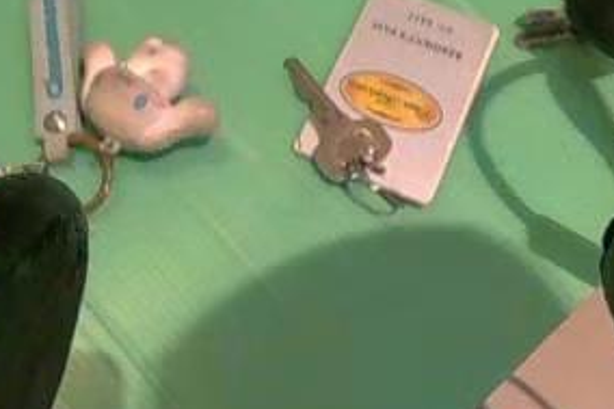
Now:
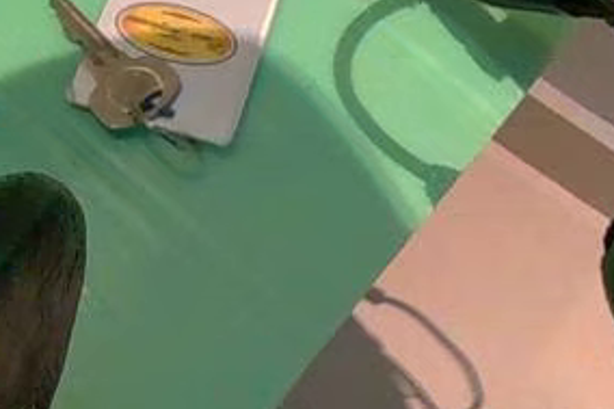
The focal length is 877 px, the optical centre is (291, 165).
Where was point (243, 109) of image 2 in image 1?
[443, 173]
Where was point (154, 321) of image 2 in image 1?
[352, 348]
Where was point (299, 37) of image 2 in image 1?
[496, 114]
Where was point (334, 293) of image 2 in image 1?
[507, 345]
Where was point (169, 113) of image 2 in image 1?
[380, 170]
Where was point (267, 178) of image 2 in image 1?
[457, 237]
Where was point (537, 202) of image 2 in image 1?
out of view
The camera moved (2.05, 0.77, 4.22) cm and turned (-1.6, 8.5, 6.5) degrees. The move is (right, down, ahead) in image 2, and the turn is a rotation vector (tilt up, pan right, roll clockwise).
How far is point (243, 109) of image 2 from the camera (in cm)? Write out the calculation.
Match in image 1: (443, 173)
Lens distortion: small
With the camera's turn undone = (443, 173) rotated by (1.6, -8.5, -6.5) degrees = (310, 139)
Parallax in x = 310 − 243 = 67 px
Pixels from centre = 310 − 291 = 19 px
Depth = (focal length × move right − pixels from centre × move ahead) / parallax = (877 × 2.05 − 19 × 4.22) / 67 = (1797.85 − 80.18) / 67 = 1717.67 / 67 = 25.6 cm
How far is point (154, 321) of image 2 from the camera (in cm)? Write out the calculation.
Match in image 1: (352, 348)
Lens distortion: small
With the camera's turn undone = (352, 348) rotated by (1.6, -8.5, -6.5) degrees = (241, 322)
Parallax in x = 241 − 154 = 87 px
Pixels from centre = 241 − 291 = -50 px
Depth = (focal length × move right − pixels from centre × move ahead) / parallax = (877 × 2.05 − (-50) × 4.22) / 87 = (1797.85 − (-211)) / 87 = 2008.85 / 87 = 23.1 cm
